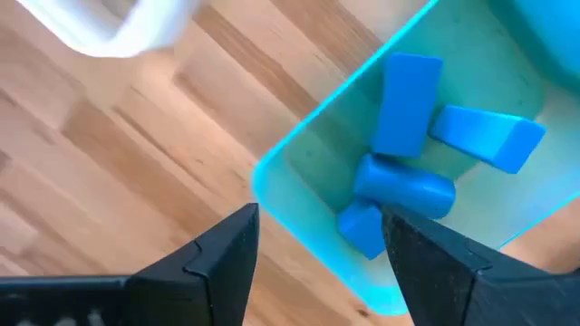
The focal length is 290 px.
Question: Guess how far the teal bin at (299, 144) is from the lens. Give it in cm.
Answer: Around 22.1 centimetres

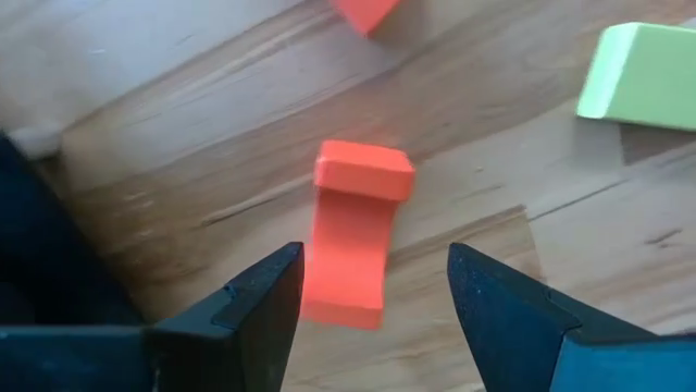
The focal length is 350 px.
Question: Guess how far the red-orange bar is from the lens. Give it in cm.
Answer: Around 12.8 centimetres

